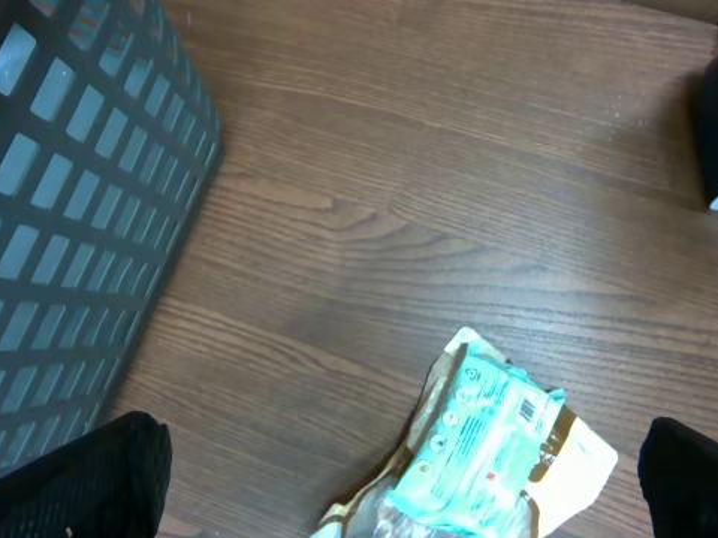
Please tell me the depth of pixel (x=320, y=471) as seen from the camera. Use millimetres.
387
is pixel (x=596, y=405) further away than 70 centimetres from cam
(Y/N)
N.
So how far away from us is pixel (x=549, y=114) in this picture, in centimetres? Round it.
41
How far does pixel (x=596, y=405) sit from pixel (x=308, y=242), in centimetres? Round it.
27
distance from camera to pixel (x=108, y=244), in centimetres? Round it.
30
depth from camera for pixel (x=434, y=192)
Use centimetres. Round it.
41
